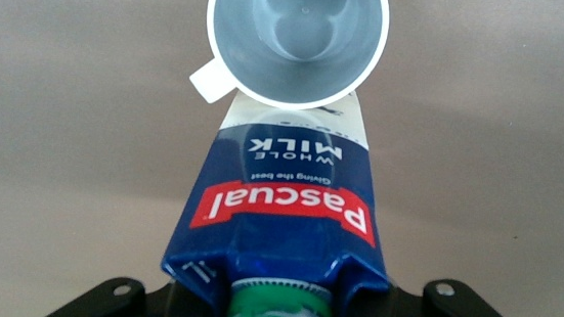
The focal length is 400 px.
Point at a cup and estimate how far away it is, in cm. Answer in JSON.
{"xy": [298, 15], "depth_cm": 26.8}
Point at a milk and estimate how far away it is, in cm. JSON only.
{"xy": [283, 210], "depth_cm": 11.4}
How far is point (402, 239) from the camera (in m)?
0.32
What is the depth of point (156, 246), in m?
0.34
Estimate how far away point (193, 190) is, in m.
0.13
